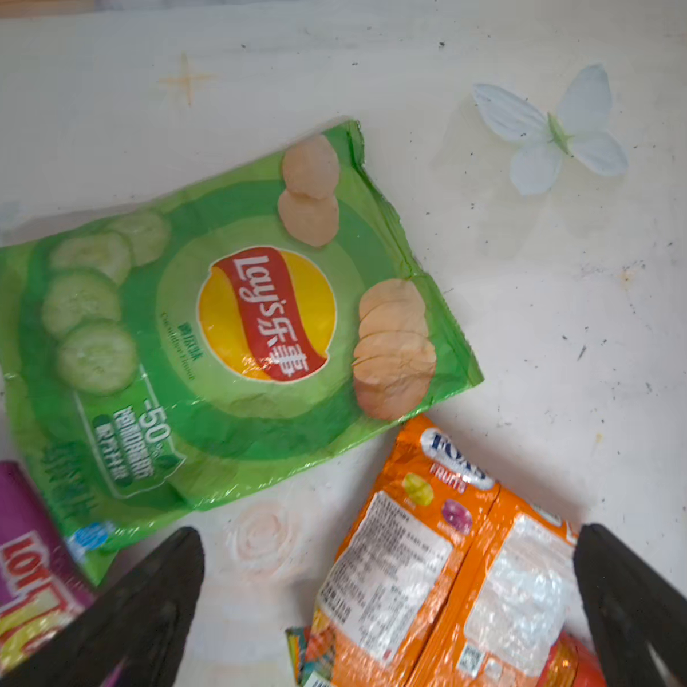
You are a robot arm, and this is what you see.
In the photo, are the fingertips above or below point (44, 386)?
below
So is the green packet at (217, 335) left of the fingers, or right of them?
left
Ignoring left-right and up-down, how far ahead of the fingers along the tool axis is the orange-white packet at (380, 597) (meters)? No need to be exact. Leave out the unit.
0.05
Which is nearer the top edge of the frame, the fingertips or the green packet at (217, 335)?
the green packet at (217, 335)
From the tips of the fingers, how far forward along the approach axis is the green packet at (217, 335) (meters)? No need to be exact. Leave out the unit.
0.13
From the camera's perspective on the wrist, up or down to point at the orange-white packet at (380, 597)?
down
